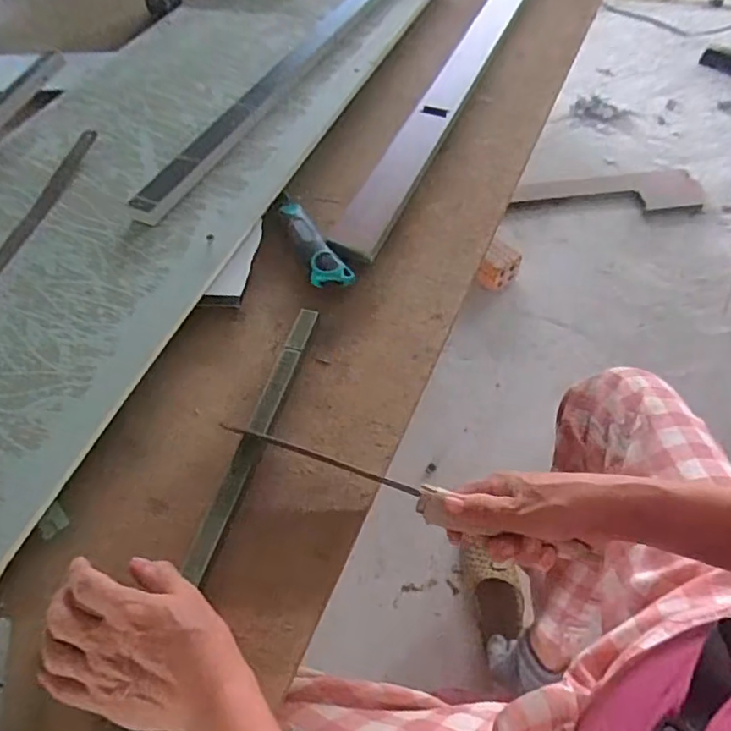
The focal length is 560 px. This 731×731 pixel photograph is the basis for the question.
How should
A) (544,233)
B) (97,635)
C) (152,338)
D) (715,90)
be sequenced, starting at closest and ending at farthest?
(97,635)
(152,338)
(544,233)
(715,90)

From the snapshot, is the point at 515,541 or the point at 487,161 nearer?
the point at 515,541

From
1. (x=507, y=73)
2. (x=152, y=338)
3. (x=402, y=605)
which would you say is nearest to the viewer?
(x=152, y=338)

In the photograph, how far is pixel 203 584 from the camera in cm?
40.6

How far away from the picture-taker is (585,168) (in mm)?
1597

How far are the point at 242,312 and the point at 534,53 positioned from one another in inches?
24.27

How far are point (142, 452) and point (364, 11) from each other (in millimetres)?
731

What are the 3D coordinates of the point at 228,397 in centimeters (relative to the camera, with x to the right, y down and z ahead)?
(-12.1, 2.8, 50.1)

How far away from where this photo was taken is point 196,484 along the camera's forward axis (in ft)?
1.49

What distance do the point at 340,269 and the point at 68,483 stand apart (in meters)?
0.30

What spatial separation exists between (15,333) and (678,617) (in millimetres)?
595

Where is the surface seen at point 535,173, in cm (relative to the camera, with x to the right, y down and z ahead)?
(47.0, -53.3, 156.3)

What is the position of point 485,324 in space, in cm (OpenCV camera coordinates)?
(27.0, -9.3, 127.2)

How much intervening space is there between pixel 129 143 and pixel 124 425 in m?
0.39

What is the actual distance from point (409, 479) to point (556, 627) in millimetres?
402

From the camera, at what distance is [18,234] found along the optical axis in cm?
59.4

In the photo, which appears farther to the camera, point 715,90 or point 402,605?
point 715,90

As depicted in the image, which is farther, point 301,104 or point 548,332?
point 548,332

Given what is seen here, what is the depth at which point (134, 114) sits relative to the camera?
2.343ft

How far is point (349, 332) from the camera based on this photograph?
536mm

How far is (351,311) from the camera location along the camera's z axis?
0.55 meters

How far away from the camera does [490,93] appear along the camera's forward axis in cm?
75.1

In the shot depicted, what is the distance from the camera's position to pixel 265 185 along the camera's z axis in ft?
2.06
